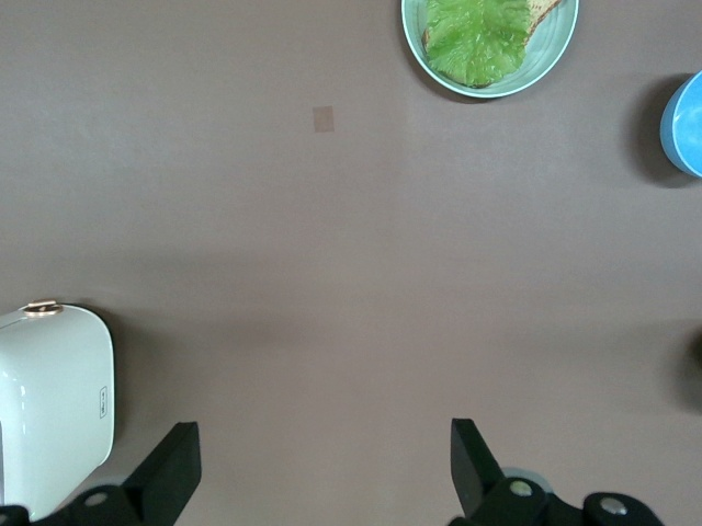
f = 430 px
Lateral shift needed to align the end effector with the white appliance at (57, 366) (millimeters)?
316 millimeters left.
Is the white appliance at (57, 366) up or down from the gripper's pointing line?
Down.
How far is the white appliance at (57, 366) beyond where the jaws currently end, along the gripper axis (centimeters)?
29.3 centimeters.
